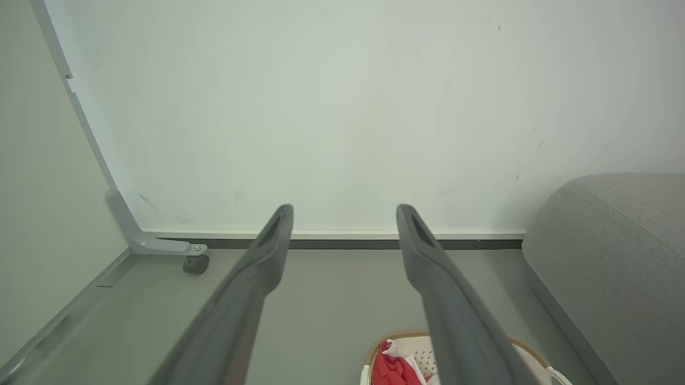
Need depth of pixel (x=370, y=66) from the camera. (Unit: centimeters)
It's roughly 55 centimeters from the lens.
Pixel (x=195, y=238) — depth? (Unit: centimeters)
It's 76 centimeters away.
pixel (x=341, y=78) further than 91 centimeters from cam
No
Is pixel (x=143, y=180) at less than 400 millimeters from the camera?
No
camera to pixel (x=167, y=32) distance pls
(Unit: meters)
It's roughly 0.51 meters from the lens.
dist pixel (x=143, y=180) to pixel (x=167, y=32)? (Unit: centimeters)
About 38 centimeters, straight-line.
